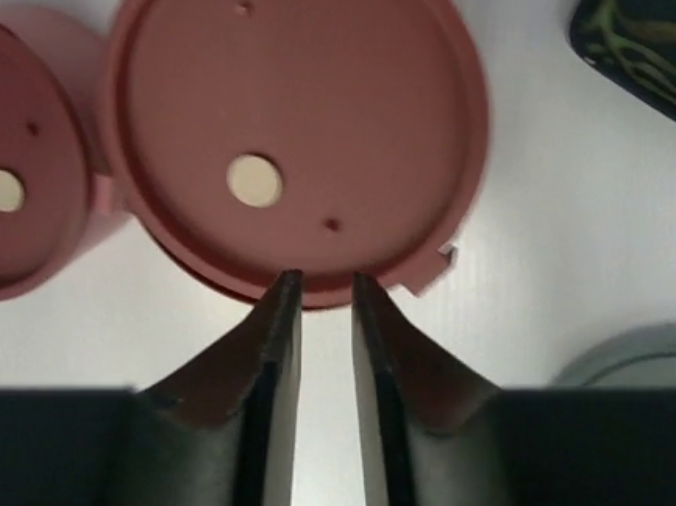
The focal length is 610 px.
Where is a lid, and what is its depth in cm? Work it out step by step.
Location: (297, 108)
Opposite edges: (106, 81), (488, 134)
Size in pixels = √((488 − 106)² + (134 − 81)²) = 386 px
Real size ≈ 14.2 cm
Depth = focal length × real size / size in pixels = 610 × 14.2 / 386 = 22.4 cm
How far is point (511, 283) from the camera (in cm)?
33.3
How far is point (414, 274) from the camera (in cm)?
23.8
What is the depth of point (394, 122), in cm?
22.3
